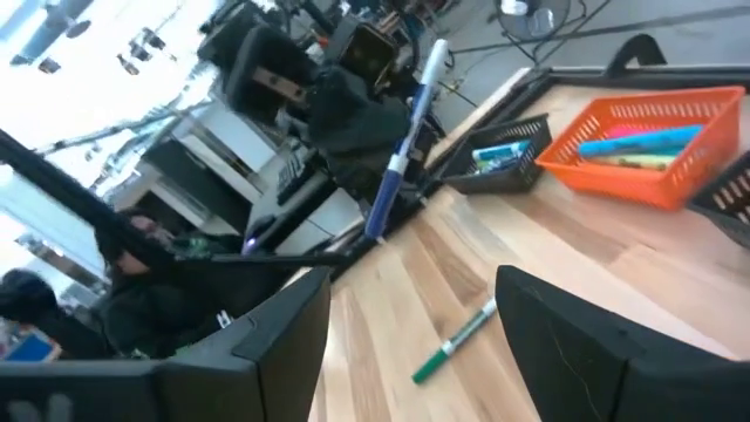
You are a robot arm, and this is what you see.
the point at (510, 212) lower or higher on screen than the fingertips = higher
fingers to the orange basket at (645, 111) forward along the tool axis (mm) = 318
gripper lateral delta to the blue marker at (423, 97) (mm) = right by 19
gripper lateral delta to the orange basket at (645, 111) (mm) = right by 275
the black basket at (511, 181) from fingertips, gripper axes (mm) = right by 167 / down by 81 / forward by 389
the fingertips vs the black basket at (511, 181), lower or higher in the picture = lower
